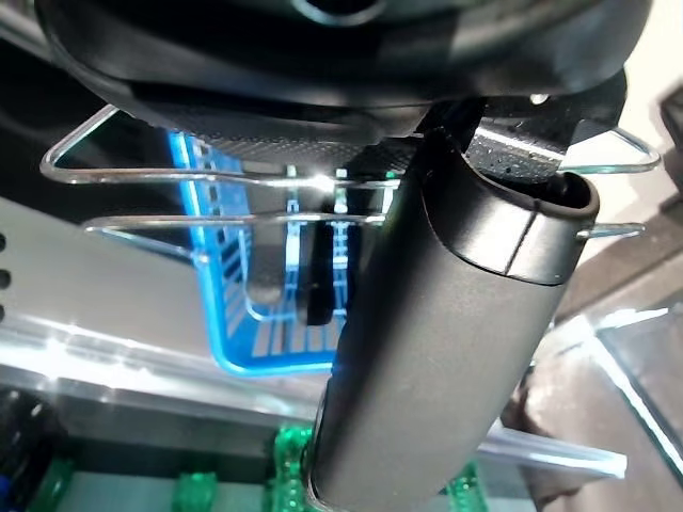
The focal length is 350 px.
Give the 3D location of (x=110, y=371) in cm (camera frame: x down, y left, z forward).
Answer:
(11.1, 22.7, 32.1)

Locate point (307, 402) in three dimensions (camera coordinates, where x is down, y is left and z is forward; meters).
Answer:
(0.180, 0.053, 0.414)

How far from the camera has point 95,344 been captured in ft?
1.040

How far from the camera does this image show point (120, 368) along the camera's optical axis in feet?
1.066

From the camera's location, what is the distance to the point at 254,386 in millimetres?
383

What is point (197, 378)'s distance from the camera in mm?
358

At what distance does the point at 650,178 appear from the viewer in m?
0.824

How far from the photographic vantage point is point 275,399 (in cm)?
39.5

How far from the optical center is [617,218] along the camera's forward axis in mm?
904

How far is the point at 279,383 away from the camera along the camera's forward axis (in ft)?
1.306

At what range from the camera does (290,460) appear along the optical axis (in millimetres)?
394

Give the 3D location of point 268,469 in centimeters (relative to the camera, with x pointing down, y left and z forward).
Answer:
(32.5, 12.6, 51.5)
